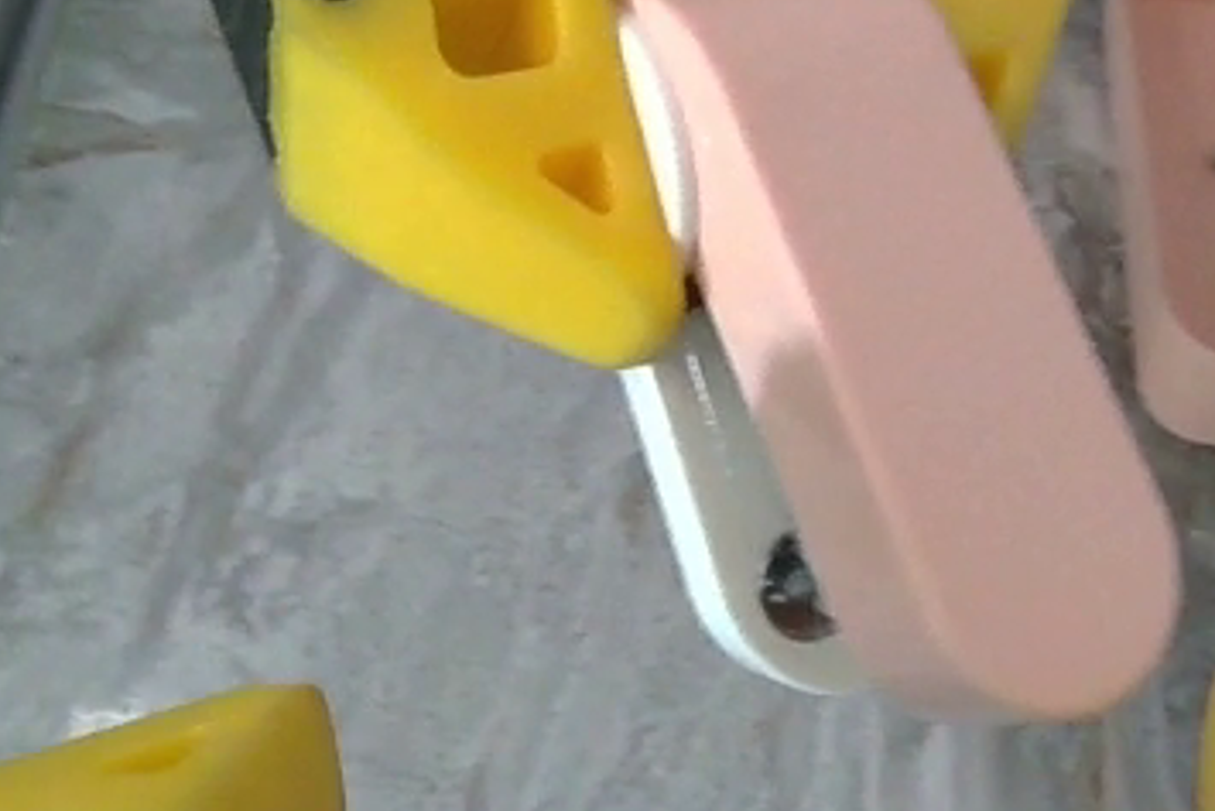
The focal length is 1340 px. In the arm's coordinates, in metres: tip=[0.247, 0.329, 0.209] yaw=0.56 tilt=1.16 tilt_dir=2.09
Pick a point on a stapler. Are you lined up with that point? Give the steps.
Stapler: at (908, 340)
Where the gripper would land if lowered straight down: below the image
Gap right in the image ≈ 0.009 m
Gap up in the image ≈ 0.022 m
Image right, in the arm's axes = (cos(yaw), sin(yaw)) = (cos(0.56), sin(0.56)) = (0.847, 0.531)
Image up, in the arm's axes = (-sin(yaw), cos(yaw)) = (-0.531, 0.847)
Move = gap right * image right + gap up * image up = 0.009 * (0.847, 0.531) + 0.022 * (-0.531, 0.847) = (-0.004, 0.023) m
New position = tip + move = (0.247, 0.329) + (-0.004, 0.023) = (0.243, 0.352) m
Distance to move = sqrt((-0.004)^2 + 0.023^2) = 0.023 m
Lined up (within 0.02 m)? 0.023 >= 0.02, so no
